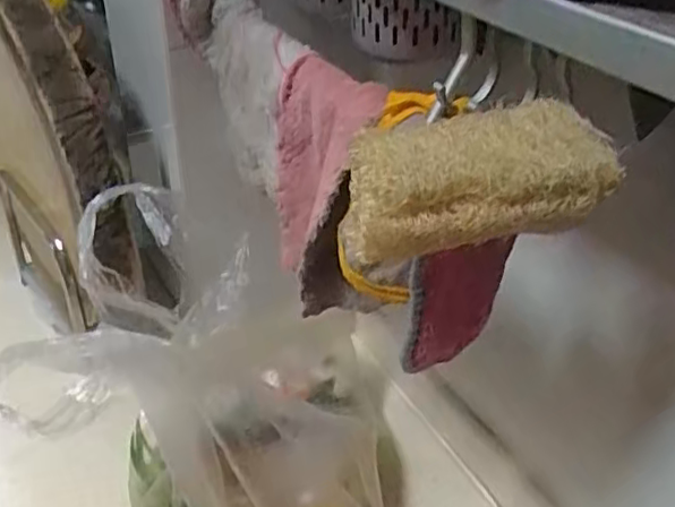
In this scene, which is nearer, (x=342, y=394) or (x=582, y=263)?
(x=582, y=263)

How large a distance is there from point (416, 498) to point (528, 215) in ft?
1.42

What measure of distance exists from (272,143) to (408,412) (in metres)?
0.36

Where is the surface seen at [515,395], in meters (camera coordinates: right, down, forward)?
(0.159, 0.126, 0.629)

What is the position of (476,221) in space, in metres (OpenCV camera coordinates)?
(0.054, -0.012, 0.274)

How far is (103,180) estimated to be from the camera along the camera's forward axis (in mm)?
570

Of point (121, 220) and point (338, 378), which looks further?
point (338, 378)

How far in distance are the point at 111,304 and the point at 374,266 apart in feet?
0.96

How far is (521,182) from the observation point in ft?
0.88

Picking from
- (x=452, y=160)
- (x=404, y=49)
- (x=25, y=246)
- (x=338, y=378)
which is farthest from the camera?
(x=25, y=246)

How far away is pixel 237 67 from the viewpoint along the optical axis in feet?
1.63

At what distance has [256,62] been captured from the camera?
478mm

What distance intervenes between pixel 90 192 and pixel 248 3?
0.647ft

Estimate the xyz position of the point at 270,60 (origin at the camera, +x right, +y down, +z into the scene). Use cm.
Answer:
(-4.4, -12.6, 46.1)

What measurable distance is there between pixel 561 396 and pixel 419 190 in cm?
36.9

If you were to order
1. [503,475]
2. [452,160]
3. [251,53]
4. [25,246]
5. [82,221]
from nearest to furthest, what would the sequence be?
1. [452,160]
2. [251,53]
3. [82,221]
4. [503,475]
5. [25,246]

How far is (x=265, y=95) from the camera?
46.2cm

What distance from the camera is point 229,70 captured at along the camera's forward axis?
0.51 meters

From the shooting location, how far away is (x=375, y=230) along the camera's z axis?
0.27 m

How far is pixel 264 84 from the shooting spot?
470 millimetres

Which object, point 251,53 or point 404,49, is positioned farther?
point 251,53

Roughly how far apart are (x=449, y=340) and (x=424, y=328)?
0.116 feet

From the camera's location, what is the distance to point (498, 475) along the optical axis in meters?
0.63
